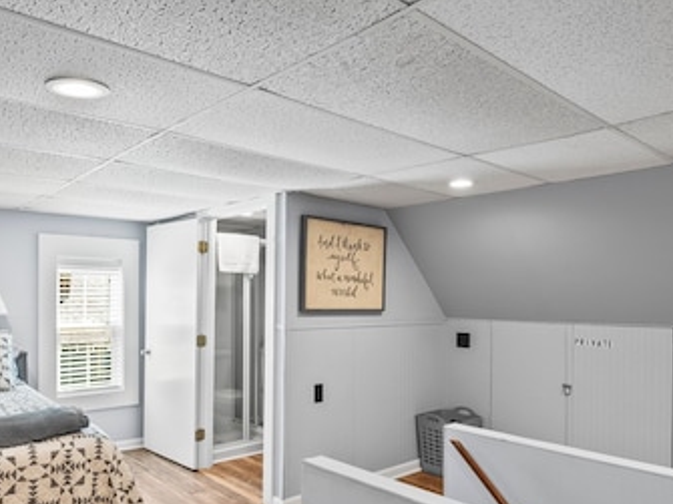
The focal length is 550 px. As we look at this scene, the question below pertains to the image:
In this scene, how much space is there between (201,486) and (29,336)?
1.88 m

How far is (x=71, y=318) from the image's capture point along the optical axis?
14.9ft

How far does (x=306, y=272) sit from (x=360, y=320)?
641mm

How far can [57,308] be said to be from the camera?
4.45m

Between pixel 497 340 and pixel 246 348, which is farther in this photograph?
pixel 246 348

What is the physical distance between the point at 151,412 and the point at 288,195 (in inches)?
98.2

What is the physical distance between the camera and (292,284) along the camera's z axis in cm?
369

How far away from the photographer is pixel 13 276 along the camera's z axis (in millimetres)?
4239

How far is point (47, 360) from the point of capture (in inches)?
171

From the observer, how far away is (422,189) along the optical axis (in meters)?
3.58

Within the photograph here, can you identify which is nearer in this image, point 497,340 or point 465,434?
point 465,434

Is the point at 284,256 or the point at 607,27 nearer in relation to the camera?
the point at 607,27

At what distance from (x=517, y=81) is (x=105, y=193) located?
9.19 ft

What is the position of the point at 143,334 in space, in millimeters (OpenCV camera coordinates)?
(-1824, 779, 4974)

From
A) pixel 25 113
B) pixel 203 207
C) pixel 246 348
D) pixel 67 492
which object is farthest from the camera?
pixel 246 348

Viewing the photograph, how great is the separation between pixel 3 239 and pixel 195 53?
3534 millimetres

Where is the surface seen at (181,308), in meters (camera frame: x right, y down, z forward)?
(-1.30, 0.48, 4.46)

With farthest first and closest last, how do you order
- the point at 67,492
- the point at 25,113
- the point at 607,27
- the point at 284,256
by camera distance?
the point at 284,256 > the point at 67,492 > the point at 25,113 > the point at 607,27

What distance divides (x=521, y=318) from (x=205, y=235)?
2.56 metres

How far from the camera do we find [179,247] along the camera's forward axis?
4.53m

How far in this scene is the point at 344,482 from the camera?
75.5 inches

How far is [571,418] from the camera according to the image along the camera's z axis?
4006 millimetres

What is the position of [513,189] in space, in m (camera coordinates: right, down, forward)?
(1.09, -0.38, 3.63)
